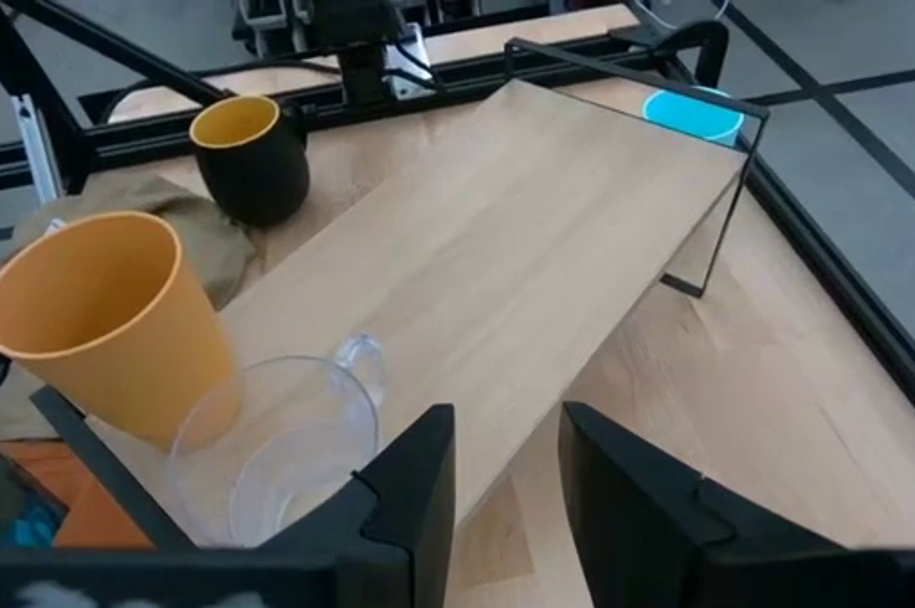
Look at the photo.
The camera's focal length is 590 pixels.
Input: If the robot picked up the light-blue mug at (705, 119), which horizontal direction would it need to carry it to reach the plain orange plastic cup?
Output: left
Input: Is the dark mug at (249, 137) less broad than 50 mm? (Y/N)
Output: N
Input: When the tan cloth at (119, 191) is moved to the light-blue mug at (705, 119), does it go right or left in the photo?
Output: right
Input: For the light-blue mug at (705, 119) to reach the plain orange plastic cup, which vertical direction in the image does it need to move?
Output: down
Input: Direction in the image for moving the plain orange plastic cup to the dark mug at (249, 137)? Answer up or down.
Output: up
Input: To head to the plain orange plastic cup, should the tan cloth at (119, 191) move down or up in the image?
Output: down
